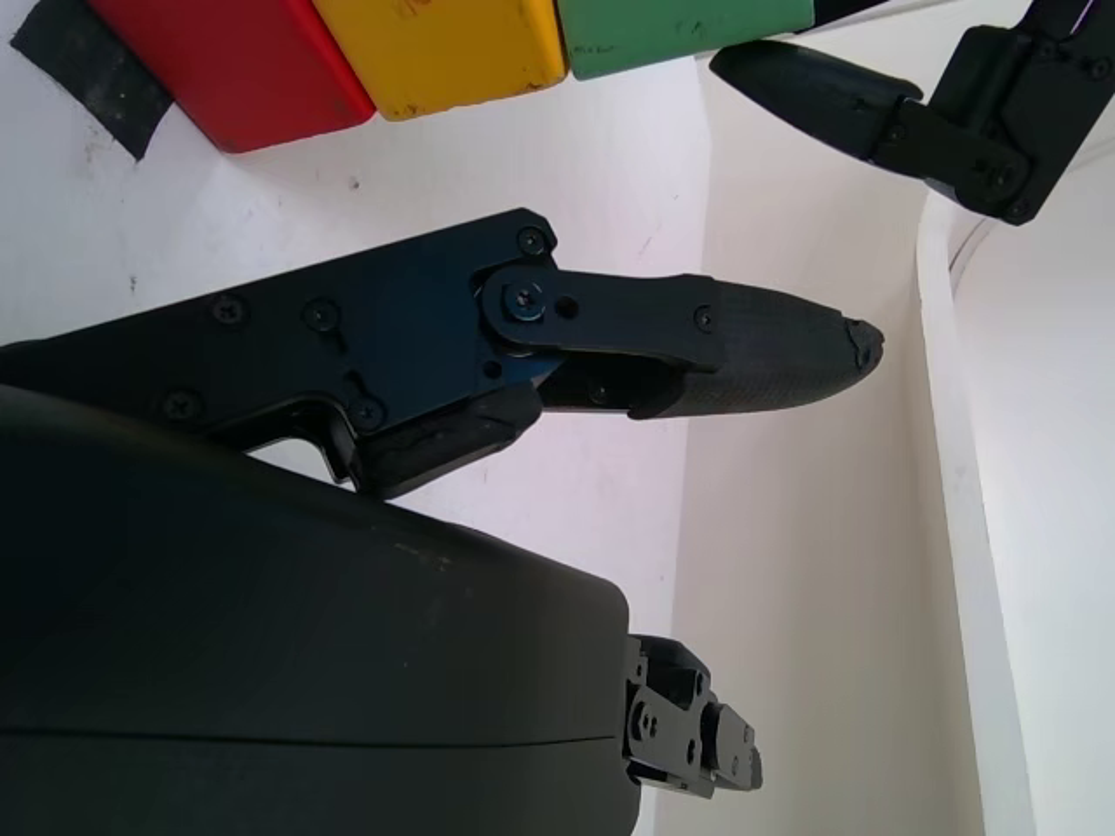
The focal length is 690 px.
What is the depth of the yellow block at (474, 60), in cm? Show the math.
True size ≈ 4.6 cm
Endpoints: (349, 60), (565, 60)
Apparent size = 565 − 349 = 216 px
Distance from the camera = focal length × true size / apparent size = 690 × 4.6 / 216 = 14.7 cm
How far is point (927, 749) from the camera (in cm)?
60.6
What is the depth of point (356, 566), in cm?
6.6
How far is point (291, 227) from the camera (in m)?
0.199
